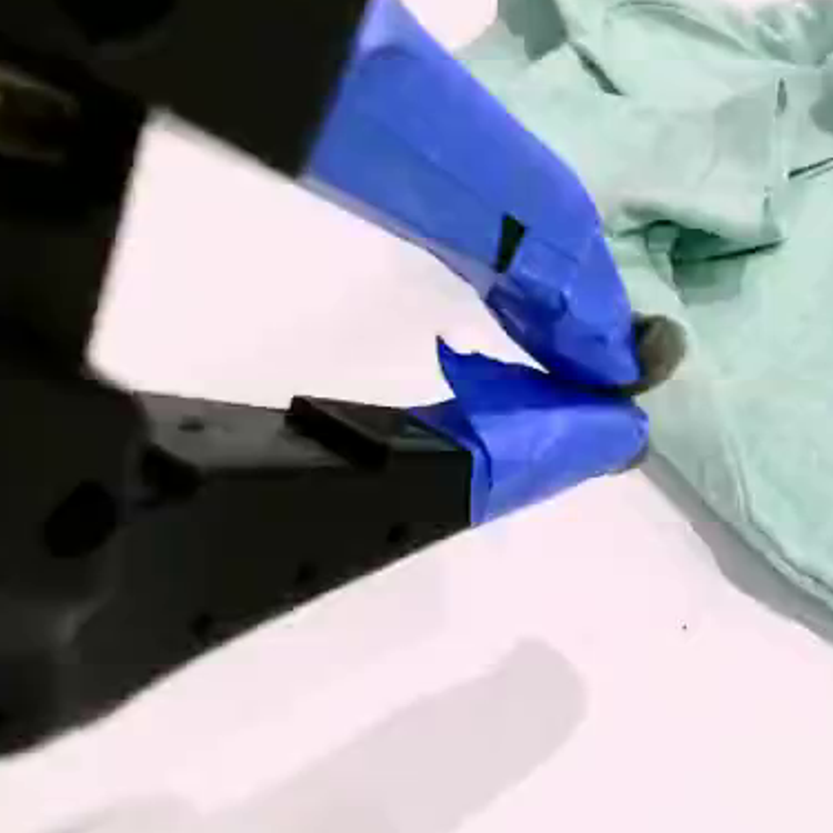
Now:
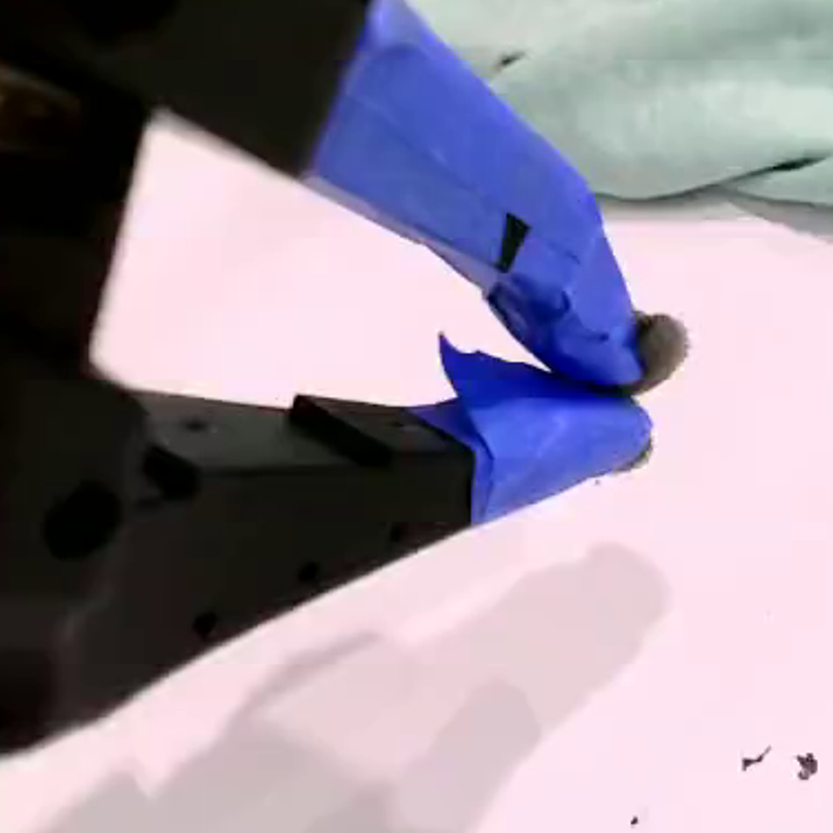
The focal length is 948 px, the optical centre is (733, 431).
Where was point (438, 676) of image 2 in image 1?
[542, 708]
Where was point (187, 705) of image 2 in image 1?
[247, 719]
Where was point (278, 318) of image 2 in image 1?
[392, 336]
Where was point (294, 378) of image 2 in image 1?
[403, 391]
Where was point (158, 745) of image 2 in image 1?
[207, 763]
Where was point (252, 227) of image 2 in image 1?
[373, 255]
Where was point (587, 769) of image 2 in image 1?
[720, 831]
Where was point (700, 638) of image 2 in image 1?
out of view
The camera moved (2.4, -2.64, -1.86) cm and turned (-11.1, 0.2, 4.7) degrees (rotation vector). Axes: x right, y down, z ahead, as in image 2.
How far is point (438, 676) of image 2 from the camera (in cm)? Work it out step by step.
Same point in image 1: (542, 708)
Lens distortion: too large to triangulate
Estimated depth ~ 16.0 cm
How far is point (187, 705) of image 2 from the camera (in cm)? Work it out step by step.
Same point in image 1: (247, 719)
Lens distortion: too large to triangulate
Estimated depth ~ 15.9 cm
